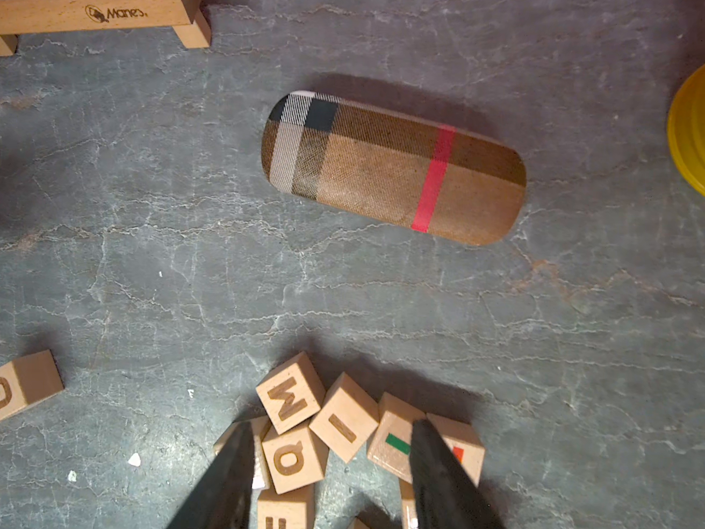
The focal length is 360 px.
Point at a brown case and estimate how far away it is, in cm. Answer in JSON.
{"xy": [394, 168], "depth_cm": 21.0}
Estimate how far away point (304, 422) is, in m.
0.220
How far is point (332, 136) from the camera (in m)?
0.215
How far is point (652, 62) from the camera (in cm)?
23.4
